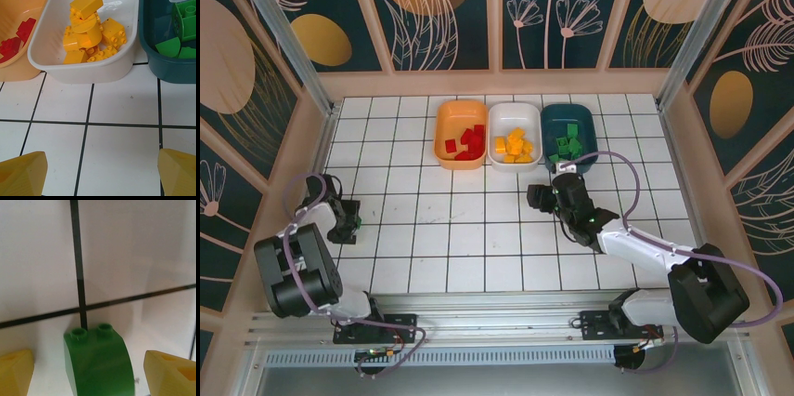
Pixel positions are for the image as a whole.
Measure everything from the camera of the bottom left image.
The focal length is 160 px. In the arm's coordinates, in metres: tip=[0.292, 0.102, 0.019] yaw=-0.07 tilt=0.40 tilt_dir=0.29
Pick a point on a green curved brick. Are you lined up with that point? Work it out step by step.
Green curved brick: pixel (99, 367)
Going straight down, the gripper lands at: (88, 357)
Error right in the image ≈ 0.001 m
Error up in the image ≈ 0.004 m
Image right, in the arm's axes = (cos(yaw), sin(yaw)) = (cos(-0.07), sin(-0.07)) = (0.998, -0.070)
Image up, in the arm's axes = (-sin(yaw), cos(yaw)) = (0.070, 0.998)
Move = error right × image right + error up × image up = 0.001 × (0.998, -0.070) + 0.004 × (0.070, 0.998) = (0.001, 0.004) m
Target = tip + move = (0.292, 0.102) + (0.001, 0.004) = (0.293, 0.106) m
Distance to move = √(0.001² + 0.004²) = 0.004 m
Lined up (within 0.02 m)? 0.004 < 0.02, so yes
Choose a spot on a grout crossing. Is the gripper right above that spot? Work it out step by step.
Grout crossing: pixel (81, 308)
Going straight down, the gripper lands at: (88, 357)
Error right in the image ≈ 0.000 m
Error up in the image ≈ 0.027 m
Image right, in the arm's axes = (cos(yaw), sin(yaw)) = (cos(-0.07), sin(-0.07)) = (0.998, -0.070)
Image up, in the arm's axes = (-sin(yaw), cos(yaw)) = (0.070, 0.998)
Move = error right × image right + error up × image up = 0.000 × (0.998, -0.070) + 0.027 × (0.070, 0.998) = (0.002, 0.027) m
Target = tip + move = (0.292, 0.102) + (0.002, 0.027) = (0.294, 0.129) m
Distance to move = √(0.002² + 0.027²) = 0.027 m
Lined up (within 0.02 m)? 0.027 ≥ 0.02, so no
